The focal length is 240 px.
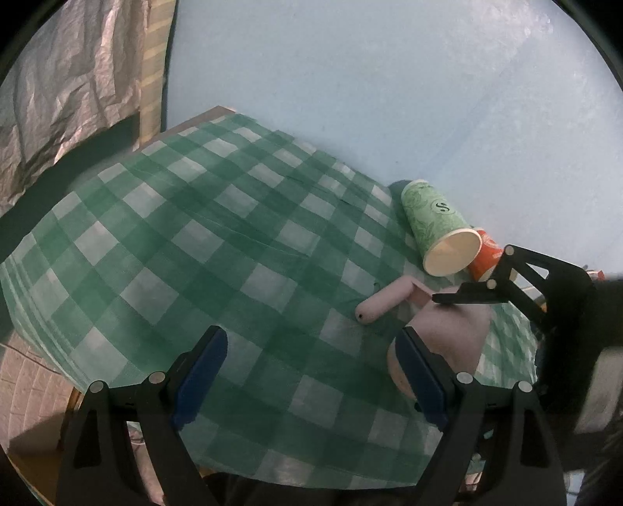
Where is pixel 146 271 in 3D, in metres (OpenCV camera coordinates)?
(-0.116, 0.006, 0.141)

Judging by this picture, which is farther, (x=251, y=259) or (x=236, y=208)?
(x=236, y=208)

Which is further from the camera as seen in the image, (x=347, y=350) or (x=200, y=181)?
(x=200, y=181)

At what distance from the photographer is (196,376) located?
0.073m

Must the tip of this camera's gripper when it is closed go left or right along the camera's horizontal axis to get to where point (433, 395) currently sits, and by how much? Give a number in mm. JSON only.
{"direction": "right", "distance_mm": 41}

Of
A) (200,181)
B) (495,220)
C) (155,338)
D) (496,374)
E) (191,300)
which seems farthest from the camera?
(495,220)

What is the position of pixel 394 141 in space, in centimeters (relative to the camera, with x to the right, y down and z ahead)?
(12.3, -17.8, 30.4)

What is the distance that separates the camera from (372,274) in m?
0.235

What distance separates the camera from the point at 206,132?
253 mm

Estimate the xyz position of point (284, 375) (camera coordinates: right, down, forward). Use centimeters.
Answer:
(-1.7, 7.5, 14.6)

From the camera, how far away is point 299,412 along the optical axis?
13.5cm

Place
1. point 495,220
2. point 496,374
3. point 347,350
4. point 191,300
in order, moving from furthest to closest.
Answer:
point 495,220
point 496,374
point 347,350
point 191,300

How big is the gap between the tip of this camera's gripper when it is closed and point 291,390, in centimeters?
5.2

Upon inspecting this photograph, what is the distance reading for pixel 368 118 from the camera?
0.288 m

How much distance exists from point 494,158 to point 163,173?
1.435ft

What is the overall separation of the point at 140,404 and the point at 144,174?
214 millimetres

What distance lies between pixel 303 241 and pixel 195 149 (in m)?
0.165

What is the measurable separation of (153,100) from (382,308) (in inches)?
16.97

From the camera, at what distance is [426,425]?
162 mm

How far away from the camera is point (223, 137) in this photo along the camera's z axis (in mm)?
260

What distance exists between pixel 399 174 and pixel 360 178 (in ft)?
0.217

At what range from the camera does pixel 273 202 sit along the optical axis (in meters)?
0.231

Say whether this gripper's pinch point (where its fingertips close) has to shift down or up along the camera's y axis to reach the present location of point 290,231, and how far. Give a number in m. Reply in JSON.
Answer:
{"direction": "up", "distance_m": 0.063}

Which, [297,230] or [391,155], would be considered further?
[391,155]

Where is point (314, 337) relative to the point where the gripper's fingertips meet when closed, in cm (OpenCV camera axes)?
(0.4, 2.1, 4.1)

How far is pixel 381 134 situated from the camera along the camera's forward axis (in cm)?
30.1

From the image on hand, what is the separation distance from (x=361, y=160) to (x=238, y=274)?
274mm
